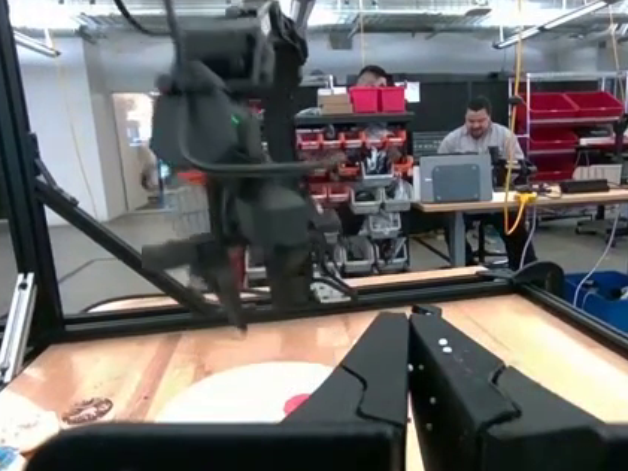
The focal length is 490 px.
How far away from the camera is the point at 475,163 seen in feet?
7.25

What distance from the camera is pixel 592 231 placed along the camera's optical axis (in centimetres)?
395.2

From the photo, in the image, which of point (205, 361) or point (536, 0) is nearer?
point (205, 361)

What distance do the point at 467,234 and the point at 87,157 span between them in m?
3.76

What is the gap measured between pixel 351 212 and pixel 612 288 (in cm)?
150.7

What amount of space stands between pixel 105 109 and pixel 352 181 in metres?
3.46

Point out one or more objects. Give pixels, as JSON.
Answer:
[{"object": "person", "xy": [479, 125]}]

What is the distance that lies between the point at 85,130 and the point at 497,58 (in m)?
4.08

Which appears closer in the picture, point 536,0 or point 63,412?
point 63,412

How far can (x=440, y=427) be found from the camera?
0.07 m

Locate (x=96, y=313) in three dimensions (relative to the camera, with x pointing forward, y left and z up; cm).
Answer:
(74.0, 31.8, -11.6)

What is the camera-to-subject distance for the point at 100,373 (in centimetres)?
60.0

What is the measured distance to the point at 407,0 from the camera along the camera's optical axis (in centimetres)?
450.0

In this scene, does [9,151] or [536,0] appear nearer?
[9,151]

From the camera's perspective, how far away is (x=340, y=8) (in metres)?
4.60

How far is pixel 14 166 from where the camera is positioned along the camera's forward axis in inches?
25.68

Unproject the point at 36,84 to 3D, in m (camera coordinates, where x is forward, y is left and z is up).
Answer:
(4.732, 2.561, 1.407)

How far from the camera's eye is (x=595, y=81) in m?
4.64
